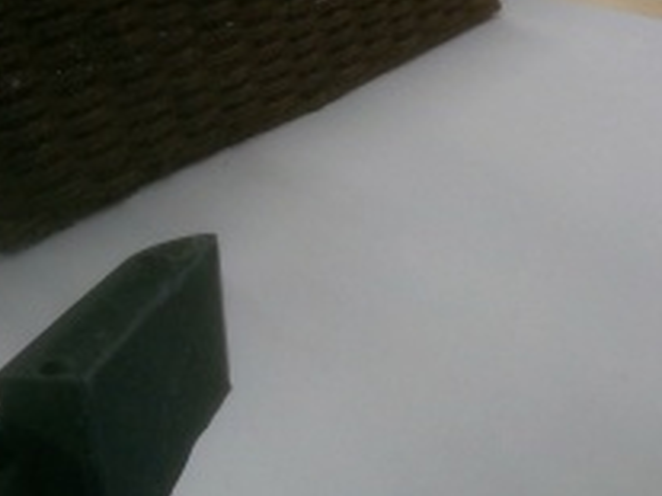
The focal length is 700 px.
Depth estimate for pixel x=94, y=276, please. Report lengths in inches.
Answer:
Roughly 12.9 in.
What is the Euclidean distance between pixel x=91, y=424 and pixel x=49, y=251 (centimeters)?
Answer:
~30.0 cm
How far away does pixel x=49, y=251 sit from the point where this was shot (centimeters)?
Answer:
I'd say 34.8 cm.
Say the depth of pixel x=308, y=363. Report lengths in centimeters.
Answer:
Approximately 26.2 cm.
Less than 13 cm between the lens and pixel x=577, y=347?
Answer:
no
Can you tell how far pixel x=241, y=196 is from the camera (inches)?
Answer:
Its depth is about 14.2 in.
